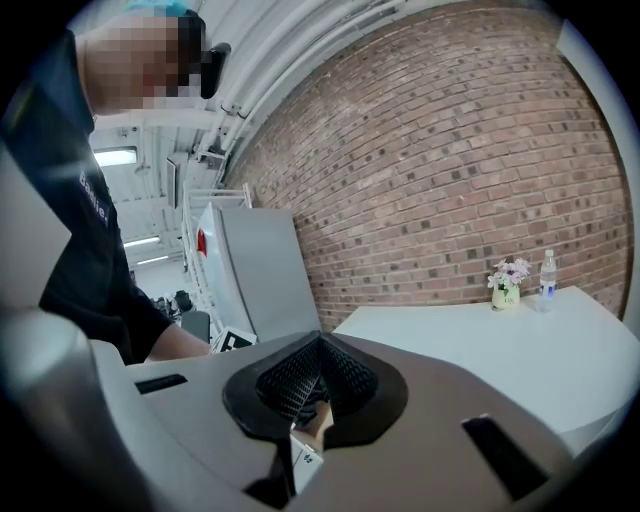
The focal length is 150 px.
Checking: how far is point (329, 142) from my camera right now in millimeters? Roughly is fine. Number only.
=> 816
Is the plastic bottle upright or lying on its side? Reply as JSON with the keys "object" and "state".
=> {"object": "plastic bottle", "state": "upright"}
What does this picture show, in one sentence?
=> It shows a fisheye view over a grey device, with a person in dark clothes on the left and a white table against a brick wall on the right.
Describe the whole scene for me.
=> A wide-angle view shows an indoor space with a brick wall, white pipes along the ceiling and a tall grey box-like unit near the wall. On the right, a white table holds a small pot of flowers and a clear bottle. A person in dark clothing and a cap stands on the left, and part of a grey device with a black opening fills the foreground.
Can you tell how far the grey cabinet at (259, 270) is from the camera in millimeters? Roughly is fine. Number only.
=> 795
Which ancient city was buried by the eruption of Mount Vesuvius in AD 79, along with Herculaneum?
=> Pompeii was buried by the eruption along with Herculaneum.
